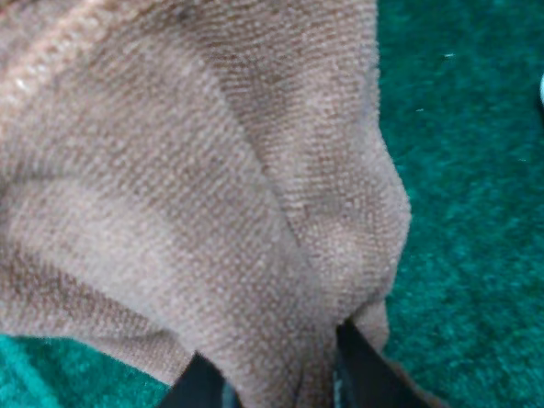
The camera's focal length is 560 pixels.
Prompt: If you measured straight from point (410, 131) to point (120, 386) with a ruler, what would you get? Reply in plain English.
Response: Point (410, 131) and point (120, 386) are 0.211m apart.

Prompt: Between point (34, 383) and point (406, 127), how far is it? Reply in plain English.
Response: Taking depth into account, point (406, 127) and point (34, 383) are 0.249m apart.

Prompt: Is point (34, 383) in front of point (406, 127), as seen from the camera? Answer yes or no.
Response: No.

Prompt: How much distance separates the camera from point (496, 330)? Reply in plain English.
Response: Point (496, 330) has a depth from the camera of 0.303m.

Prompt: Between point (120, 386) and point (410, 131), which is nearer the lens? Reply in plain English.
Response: Comparing point (410, 131) and point (120, 386), the smaller distance from the camera belongs to point (410, 131).

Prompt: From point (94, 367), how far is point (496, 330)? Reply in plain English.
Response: Point (94, 367) and point (496, 330) are 0.222m apart.

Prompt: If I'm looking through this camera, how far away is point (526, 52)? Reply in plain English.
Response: The depth of point (526, 52) is 0.262m.

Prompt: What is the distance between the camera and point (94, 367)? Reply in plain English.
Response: The estimated depth of point (94, 367) from the camera is 0.317m.

